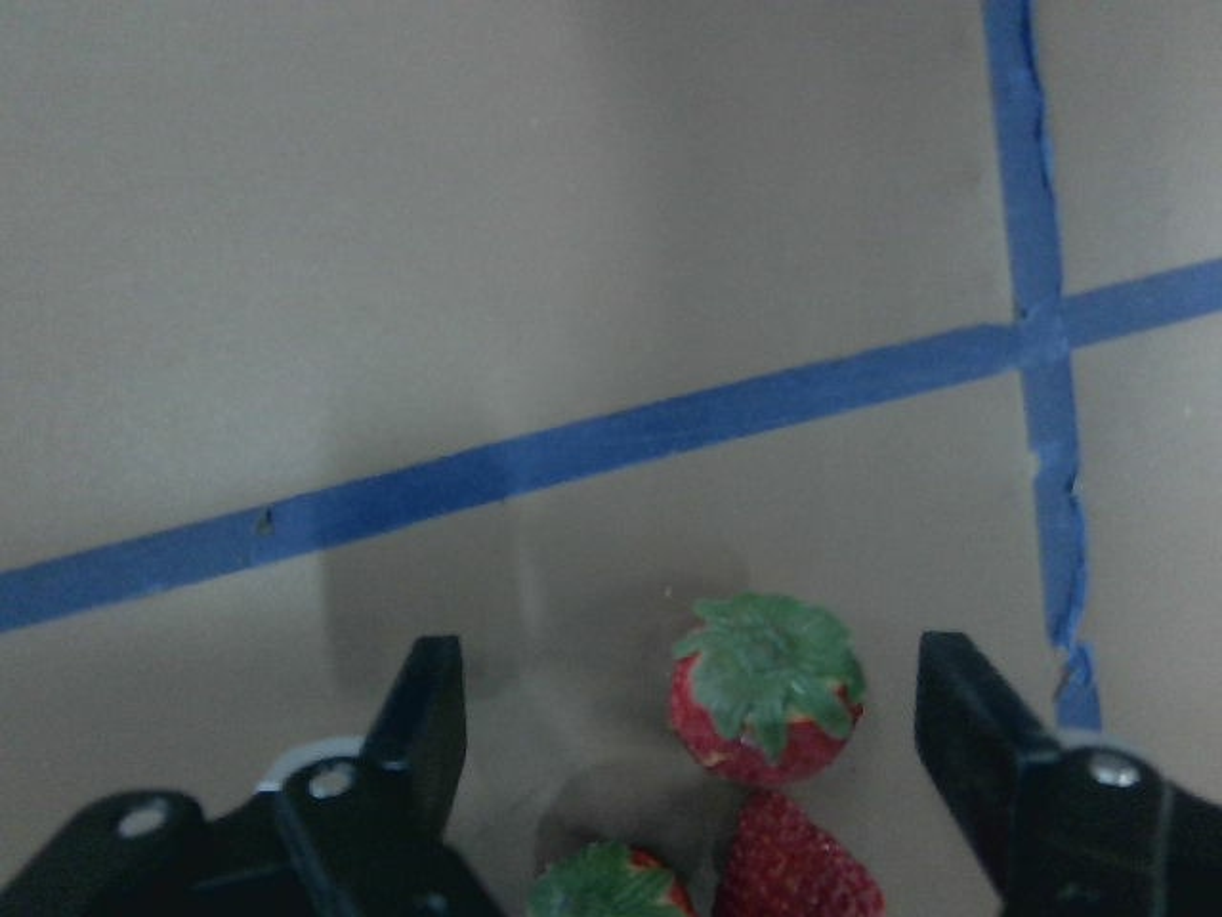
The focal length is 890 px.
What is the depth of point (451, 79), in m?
0.134
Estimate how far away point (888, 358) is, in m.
0.156
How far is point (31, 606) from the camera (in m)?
0.143
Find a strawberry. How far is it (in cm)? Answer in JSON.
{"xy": [766, 686], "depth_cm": 14.0}
